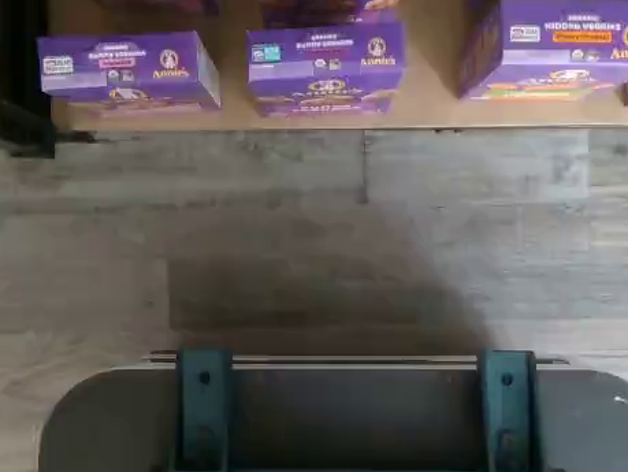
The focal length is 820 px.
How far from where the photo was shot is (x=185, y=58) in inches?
28.40

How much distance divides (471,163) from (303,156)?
20.3cm

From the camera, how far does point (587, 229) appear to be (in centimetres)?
99.8

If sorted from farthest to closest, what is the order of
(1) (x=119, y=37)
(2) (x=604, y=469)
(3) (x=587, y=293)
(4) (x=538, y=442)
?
(3) (x=587, y=293) > (1) (x=119, y=37) > (2) (x=604, y=469) > (4) (x=538, y=442)

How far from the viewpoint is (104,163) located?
39.61 inches

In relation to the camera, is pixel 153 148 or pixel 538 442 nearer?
pixel 538 442

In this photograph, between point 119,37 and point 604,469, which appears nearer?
point 604,469

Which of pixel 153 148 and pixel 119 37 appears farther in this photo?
pixel 153 148

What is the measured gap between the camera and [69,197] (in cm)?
100.6

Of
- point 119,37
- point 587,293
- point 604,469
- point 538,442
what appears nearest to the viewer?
point 538,442

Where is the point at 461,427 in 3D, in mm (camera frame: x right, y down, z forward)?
(120, 156, 673)

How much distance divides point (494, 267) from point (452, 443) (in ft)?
1.204

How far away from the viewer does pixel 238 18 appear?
92.3 cm

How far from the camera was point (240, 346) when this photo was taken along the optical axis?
1004mm

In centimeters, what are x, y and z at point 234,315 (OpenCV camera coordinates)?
(-9.7, 9.7, 100.4)

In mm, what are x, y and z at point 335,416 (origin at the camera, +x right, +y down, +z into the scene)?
(18, 148, 674)

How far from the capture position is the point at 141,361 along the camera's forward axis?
684 millimetres

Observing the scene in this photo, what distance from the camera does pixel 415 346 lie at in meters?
1.001

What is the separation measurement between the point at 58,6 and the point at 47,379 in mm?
442

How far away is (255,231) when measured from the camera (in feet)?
3.293

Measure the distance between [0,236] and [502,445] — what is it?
66.6 cm

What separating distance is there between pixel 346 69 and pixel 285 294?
361mm

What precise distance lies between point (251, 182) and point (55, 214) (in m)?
0.243
